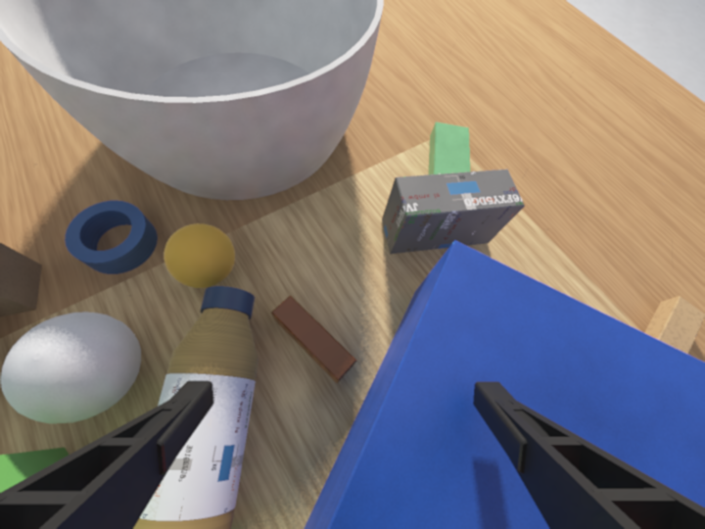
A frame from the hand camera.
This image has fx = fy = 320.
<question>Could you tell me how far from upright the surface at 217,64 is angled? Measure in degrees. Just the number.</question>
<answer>90</answer>
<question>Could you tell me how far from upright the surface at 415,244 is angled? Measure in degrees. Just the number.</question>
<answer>0</answer>
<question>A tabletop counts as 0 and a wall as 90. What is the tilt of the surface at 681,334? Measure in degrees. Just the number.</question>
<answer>0</answer>
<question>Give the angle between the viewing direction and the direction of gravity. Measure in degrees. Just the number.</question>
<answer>26</answer>
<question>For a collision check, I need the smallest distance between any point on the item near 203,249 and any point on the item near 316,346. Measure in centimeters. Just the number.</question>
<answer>4.0</answer>
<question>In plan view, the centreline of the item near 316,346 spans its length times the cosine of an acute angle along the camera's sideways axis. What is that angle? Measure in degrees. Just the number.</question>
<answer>43</answer>
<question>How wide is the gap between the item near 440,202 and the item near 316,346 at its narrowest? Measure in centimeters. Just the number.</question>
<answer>8.1</answer>
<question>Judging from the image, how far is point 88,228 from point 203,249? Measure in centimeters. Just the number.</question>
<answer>9.8</answer>
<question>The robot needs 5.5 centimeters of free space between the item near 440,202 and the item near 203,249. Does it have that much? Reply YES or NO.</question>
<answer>YES.</answer>
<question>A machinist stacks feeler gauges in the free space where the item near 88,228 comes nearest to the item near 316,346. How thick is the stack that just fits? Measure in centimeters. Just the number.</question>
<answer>10.4</answer>
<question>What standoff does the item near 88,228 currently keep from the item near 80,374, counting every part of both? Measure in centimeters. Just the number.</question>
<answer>3.9</answer>
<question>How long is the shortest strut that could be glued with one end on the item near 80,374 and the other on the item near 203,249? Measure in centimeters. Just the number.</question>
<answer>3.7</answer>
